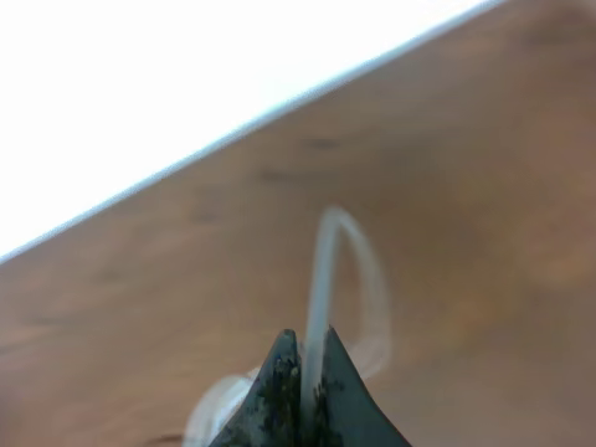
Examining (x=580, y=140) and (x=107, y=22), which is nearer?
(x=107, y=22)

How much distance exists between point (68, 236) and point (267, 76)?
12.98 inches

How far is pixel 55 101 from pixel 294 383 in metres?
0.434

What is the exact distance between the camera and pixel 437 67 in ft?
1.718

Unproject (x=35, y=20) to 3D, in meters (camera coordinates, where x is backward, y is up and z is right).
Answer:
(-0.333, 0.170, -0.220)

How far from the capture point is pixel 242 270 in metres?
0.458

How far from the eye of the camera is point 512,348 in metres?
0.372

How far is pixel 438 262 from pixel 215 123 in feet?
1.041

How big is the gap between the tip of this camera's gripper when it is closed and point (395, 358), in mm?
323

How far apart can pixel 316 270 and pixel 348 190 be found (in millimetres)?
103

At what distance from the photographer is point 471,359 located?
0.375m

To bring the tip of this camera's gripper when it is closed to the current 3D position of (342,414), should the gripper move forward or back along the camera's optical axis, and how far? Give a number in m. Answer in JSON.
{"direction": "back", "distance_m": 0.035}

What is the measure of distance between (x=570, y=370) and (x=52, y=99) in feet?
1.802

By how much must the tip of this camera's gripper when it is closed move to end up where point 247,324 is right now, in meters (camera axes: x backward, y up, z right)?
(-0.335, -0.073, -0.053)

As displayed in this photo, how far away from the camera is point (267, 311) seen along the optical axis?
0.433 metres

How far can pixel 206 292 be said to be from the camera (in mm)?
455

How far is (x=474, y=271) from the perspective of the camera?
0.408 meters

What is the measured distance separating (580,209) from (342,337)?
279mm

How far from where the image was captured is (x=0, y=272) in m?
0.521

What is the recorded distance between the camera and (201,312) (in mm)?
446

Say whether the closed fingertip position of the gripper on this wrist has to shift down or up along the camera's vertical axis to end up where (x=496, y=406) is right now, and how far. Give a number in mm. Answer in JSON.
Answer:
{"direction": "down", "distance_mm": 128}

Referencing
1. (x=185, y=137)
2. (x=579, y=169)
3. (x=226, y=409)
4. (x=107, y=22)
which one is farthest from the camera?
(x=185, y=137)

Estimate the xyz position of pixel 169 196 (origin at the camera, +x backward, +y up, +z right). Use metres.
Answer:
(-0.519, 0.034, -0.166)

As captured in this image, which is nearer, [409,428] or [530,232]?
[409,428]

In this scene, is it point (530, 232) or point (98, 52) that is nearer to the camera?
point (98, 52)

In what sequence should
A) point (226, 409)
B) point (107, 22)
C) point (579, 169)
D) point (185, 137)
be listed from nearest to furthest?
1. point (107, 22)
2. point (226, 409)
3. point (579, 169)
4. point (185, 137)

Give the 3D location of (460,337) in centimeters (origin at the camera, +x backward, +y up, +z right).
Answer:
(-38.5, -10.9, 15.5)
